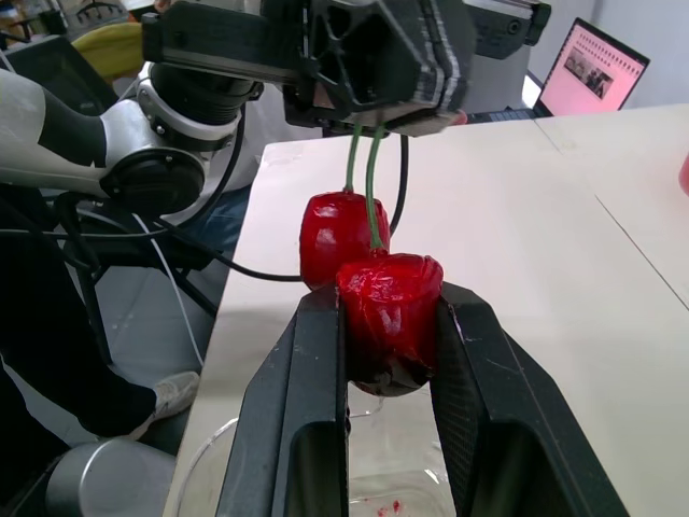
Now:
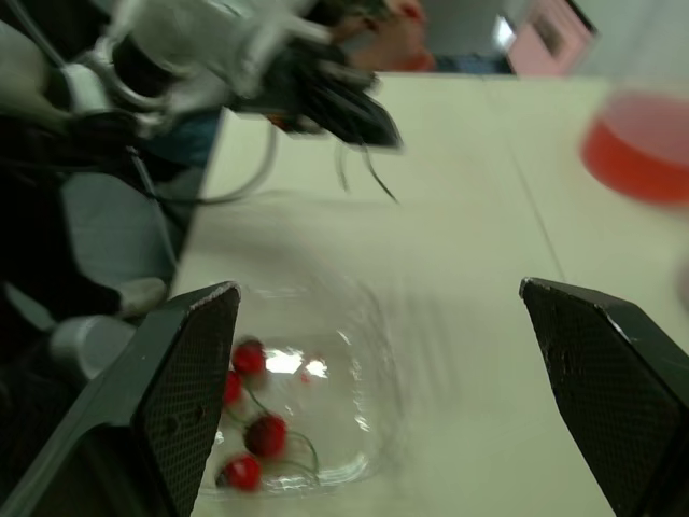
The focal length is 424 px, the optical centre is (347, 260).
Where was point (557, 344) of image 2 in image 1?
on the gripper
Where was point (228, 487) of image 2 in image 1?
out of view
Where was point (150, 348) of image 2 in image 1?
on the gripper
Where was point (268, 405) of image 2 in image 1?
out of view
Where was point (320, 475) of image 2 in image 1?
out of view
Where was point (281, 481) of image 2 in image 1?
out of view
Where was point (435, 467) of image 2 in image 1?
out of view
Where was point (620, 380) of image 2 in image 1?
on the gripper
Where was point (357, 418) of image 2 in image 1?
out of view
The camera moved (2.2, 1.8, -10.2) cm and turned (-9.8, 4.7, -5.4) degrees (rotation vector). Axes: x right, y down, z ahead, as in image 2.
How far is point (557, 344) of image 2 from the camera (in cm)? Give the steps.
Match in image 1: it moves with the camera, so can't triangulate
Estimated depth ≈ 8.7 cm
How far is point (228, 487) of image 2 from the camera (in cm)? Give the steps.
Match in image 1: out of view, so can't triangulate
Estimated depth ≈ 28.4 cm
